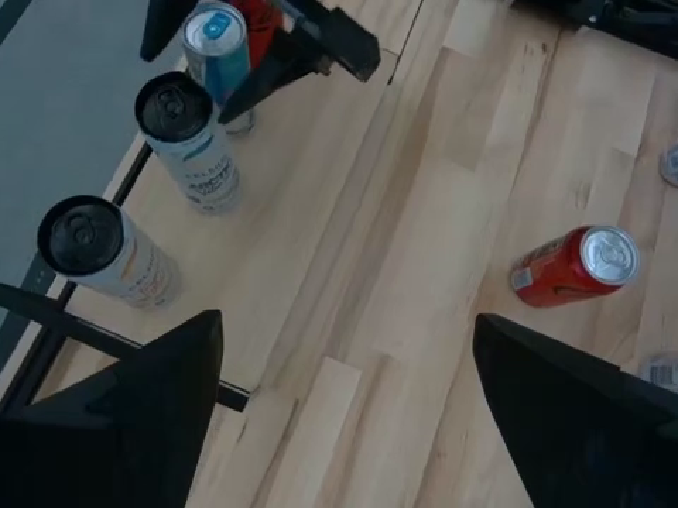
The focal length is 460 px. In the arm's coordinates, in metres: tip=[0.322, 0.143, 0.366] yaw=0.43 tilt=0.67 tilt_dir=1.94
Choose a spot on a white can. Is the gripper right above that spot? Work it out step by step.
White can: pixel (95, 247)
Where the gripper would land: (313, 393)
Error right in the image ≈ -0.144 m
Error up in the image ≈ 0.082 m
Image right, in the arm's axes = (cos(yaw), sin(yaw)) = (cos(0.43), sin(0.43)) = (0.909, 0.417)
Image up, in the arm's axes = (-sin(yaw), cos(yaw)) = (-0.417, 0.909)
Move = error right × image right + error up × image up = -0.144 × (0.909, 0.417) + 0.082 × (-0.417, 0.909) = (-0.165, 0.014) m
Goal = tip + move = (0.322, 0.143) + (-0.165, 0.014) = (0.157, 0.157) m
Length of the move = √((-0.165)² + 0.014²) = 0.166 m
Lined up (within 0.02 m)? 0.166 ≥ 0.02, so no
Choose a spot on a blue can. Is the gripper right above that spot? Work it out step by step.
Blue can: pixel (213, 30)
Where the gripper would land: (313, 393)
Error right in the image ≈ -0.085 m
Error up in the image ≈ 0.270 m
Image right, in the arm's axes = (cos(yaw), sin(yaw)) = (cos(0.43), sin(0.43)) = (0.909, 0.417)
Image up, in the arm's axes = (-sin(yaw), cos(yaw)) = (-0.417, 0.909)
Move = error right × image right + error up × image up = -0.085 × (0.909, 0.417) + 0.270 × (-0.417, 0.909) = (-0.190, 0.210) m
Goal = tip + move = (0.322, 0.143) + (-0.190, 0.210) = (0.132, 0.353) m
Length of the move = √((-0.190)² + 0.210²) = 0.283 m
Lined up (within 0.02 m)? 0.283 ≥ 0.02, so no
